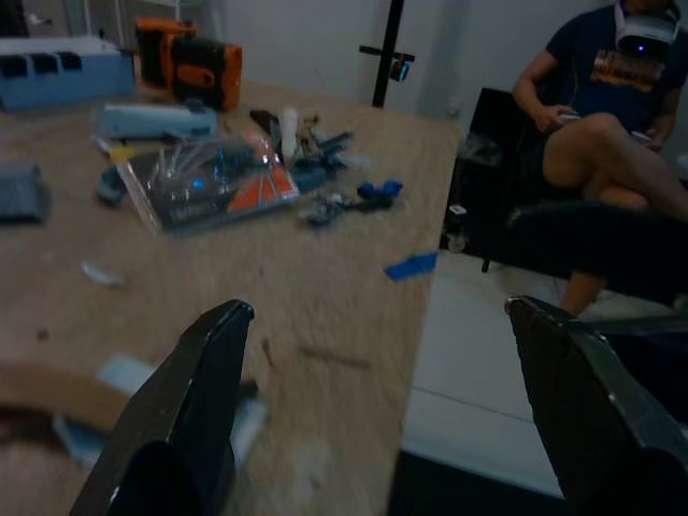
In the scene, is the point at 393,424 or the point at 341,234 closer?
the point at 393,424

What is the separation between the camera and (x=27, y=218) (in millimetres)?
331

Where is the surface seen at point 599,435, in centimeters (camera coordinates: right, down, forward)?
(4.1, 3.0, 7.1)

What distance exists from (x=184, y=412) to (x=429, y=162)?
1.633 feet

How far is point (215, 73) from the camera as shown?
0.540 m

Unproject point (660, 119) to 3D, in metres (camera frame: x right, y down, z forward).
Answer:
(0.988, -0.429, 1.372)

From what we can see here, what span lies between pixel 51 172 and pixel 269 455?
34.6 cm

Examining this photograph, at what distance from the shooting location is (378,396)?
0.812ft

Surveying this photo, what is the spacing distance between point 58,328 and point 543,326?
266 millimetres

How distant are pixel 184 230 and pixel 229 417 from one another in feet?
0.922

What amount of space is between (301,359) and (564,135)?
1187 millimetres

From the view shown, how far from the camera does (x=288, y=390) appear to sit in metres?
0.241

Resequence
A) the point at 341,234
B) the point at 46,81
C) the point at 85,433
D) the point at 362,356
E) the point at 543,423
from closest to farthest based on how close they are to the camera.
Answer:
the point at 543,423 → the point at 85,433 → the point at 362,356 → the point at 341,234 → the point at 46,81

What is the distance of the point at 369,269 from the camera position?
0.340 meters

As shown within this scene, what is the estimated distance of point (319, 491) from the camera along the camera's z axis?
19.9 centimetres

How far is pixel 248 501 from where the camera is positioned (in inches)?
7.50

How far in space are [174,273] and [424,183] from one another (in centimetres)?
28.6

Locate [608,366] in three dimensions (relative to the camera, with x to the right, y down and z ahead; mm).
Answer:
(45, 19, 75)

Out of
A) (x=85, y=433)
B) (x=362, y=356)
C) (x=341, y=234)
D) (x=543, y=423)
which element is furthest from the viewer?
(x=341, y=234)

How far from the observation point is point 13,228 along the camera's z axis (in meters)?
0.320

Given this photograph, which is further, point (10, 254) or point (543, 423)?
point (10, 254)

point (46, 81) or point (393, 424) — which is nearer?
point (393, 424)

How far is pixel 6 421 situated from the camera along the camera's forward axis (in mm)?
202
